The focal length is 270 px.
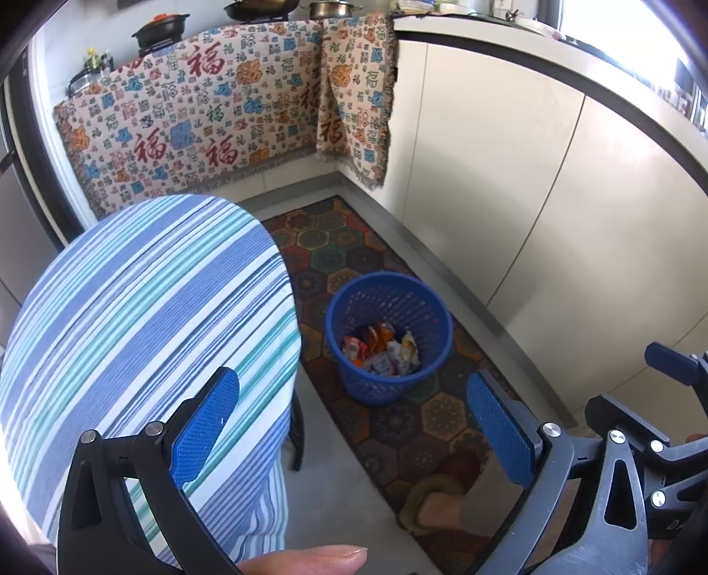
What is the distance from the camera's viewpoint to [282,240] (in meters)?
1.027

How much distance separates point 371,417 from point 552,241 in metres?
0.590

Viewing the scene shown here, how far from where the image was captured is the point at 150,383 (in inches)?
9.00

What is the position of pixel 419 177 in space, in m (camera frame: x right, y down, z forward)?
(0.204, -0.344, 0.737)

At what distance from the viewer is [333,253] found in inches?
38.75

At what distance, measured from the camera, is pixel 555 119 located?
315 millimetres

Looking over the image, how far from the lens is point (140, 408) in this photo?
8.26 inches

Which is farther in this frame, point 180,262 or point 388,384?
point 388,384

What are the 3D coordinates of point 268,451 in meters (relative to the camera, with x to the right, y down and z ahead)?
(-0.072, 0.138, 0.205)

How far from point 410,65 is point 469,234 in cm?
49.5

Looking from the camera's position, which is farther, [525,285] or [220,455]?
[525,285]

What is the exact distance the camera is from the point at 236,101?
698mm

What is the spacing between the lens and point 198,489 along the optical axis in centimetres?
16.7

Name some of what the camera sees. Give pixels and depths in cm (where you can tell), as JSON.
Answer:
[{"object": "patterned cloth", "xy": [213, 124], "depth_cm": 71.5}, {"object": "blue mesh trash basket", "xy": [390, 310]}, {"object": "blue striped cloth", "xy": [146, 319], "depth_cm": 27.8}]

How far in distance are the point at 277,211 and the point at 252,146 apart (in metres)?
0.331

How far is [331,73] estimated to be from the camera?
2.331 feet

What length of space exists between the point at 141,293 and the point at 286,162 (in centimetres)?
88.4

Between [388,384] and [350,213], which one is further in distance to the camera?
[350,213]
